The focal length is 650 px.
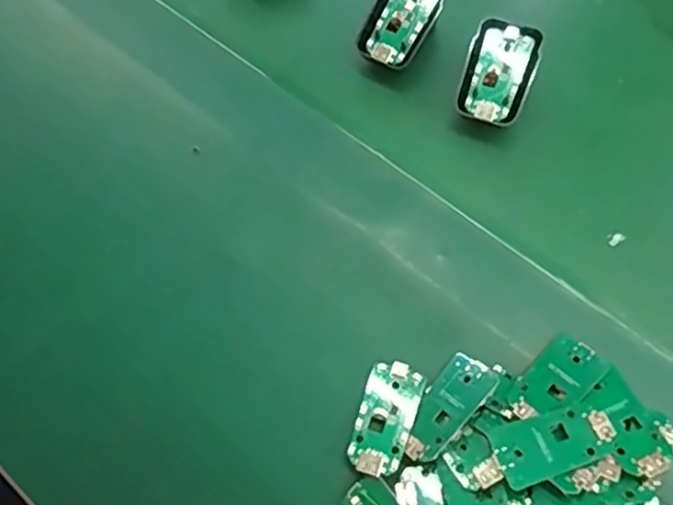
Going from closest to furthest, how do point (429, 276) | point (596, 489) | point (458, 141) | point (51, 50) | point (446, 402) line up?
1. point (596, 489)
2. point (446, 402)
3. point (429, 276)
4. point (458, 141)
5. point (51, 50)

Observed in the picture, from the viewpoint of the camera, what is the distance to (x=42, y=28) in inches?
21.46

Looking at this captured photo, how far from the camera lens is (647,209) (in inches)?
16.33

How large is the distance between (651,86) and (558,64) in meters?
0.065

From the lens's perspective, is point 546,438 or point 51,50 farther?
point 51,50

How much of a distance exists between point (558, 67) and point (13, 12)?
1.440ft

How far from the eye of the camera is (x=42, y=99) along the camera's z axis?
54.9 cm

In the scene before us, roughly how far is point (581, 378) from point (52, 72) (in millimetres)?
480

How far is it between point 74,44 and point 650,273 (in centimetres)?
47.7

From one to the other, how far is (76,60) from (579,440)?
483mm

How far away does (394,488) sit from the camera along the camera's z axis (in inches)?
13.78

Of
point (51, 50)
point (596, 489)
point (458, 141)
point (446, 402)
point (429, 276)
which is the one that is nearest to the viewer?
point (596, 489)

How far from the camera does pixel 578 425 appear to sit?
34.0 cm

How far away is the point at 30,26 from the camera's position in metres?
0.545

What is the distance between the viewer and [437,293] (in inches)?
15.53

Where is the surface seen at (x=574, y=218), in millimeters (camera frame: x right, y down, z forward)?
(153, -22, 418)

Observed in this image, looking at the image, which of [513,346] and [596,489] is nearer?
[596,489]

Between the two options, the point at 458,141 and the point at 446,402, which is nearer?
the point at 446,402

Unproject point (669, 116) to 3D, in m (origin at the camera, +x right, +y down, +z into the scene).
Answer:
(0.225, -0.092, 0.438)

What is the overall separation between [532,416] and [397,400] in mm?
74

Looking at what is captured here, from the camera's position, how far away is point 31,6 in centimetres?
53.9

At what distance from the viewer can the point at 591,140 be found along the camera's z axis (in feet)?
1.428

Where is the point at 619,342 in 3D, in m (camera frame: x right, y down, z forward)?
(0.165, 0.052, 0.379)
